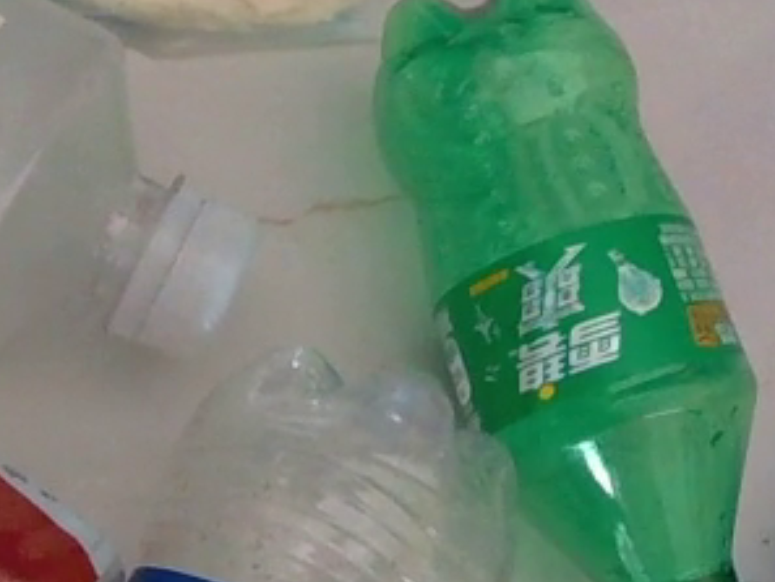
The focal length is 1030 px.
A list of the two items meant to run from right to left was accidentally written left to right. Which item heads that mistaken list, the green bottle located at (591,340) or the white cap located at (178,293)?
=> the white cap
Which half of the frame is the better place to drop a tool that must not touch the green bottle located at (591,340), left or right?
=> left
